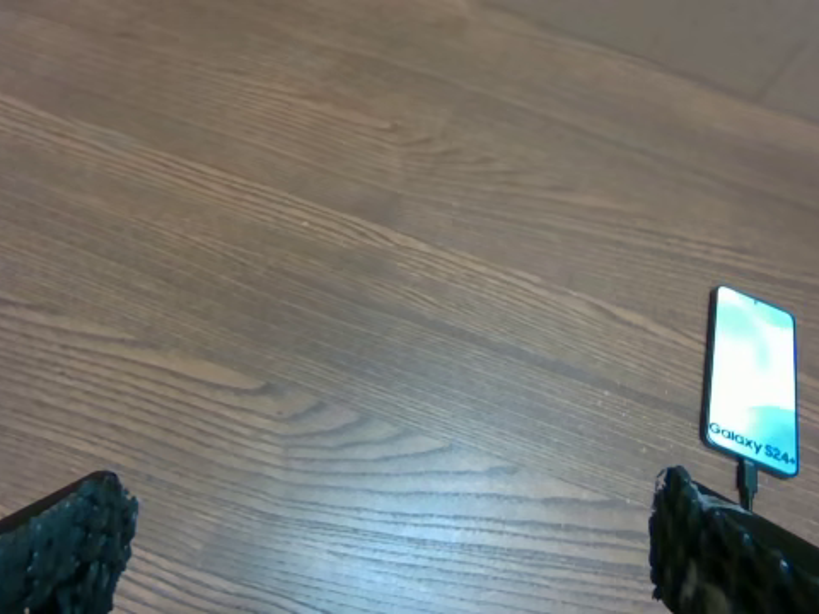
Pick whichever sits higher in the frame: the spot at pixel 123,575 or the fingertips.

In the frame, the fingertips appear higher than the spot at pixel 123,575.

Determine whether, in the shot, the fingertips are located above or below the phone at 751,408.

In the shot, the fingertips are below the phone at 751,408.

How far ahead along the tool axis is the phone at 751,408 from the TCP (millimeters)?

That'd be 288 mm.

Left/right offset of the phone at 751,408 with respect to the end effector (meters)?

Approximately 0.281 m right.

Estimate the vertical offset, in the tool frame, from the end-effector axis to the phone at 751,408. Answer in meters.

Move 0.192 m down.

